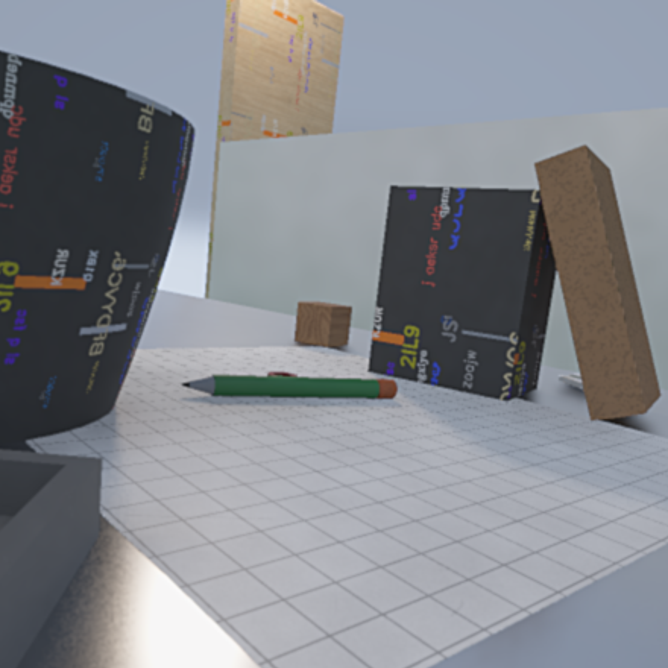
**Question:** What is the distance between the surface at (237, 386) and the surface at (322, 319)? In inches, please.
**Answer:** 9.0

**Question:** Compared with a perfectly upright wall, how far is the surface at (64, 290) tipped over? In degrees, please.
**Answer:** 13

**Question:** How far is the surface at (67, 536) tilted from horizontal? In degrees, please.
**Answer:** 90

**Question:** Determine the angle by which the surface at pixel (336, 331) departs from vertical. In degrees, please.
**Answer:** 1

